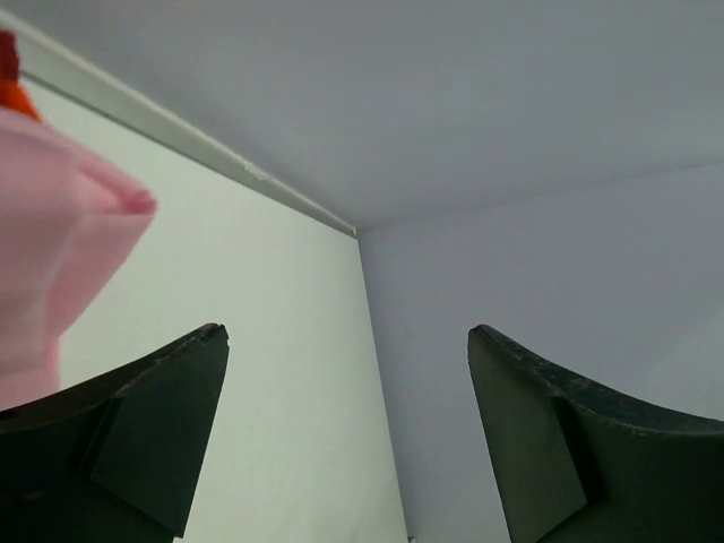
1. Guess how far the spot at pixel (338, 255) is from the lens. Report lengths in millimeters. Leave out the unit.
843
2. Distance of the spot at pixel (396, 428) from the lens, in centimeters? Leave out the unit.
105.2
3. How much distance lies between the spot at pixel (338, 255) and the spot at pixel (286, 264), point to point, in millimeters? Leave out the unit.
280
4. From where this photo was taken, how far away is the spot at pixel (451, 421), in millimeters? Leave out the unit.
1025
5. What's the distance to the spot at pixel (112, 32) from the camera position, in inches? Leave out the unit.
11.1
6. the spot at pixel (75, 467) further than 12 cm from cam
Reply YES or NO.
NO
